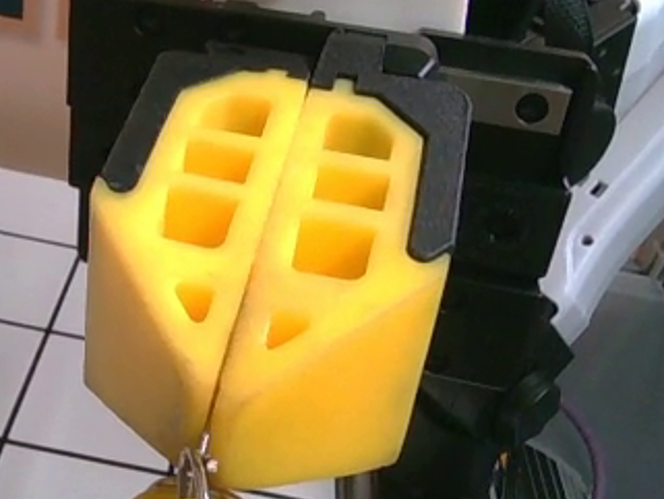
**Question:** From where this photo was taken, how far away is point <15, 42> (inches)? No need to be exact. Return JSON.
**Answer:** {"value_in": 27}

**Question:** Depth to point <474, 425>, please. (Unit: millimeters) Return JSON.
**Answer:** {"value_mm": 423}

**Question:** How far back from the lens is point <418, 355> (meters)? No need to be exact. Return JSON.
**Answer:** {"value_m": 0.11}

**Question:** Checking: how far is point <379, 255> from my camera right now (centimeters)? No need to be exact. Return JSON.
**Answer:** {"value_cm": 11}

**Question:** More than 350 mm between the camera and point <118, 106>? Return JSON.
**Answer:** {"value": false}

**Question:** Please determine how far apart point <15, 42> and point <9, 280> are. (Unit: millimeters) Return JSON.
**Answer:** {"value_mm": 246}

